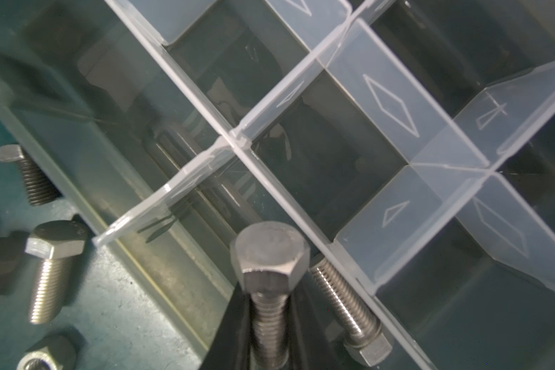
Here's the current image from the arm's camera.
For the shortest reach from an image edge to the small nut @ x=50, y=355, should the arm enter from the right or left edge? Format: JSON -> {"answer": "left"}
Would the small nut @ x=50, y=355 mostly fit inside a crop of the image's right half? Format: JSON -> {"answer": "no"}
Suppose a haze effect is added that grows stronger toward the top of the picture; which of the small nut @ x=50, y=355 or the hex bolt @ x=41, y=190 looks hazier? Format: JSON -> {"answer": "the hex bolt"}
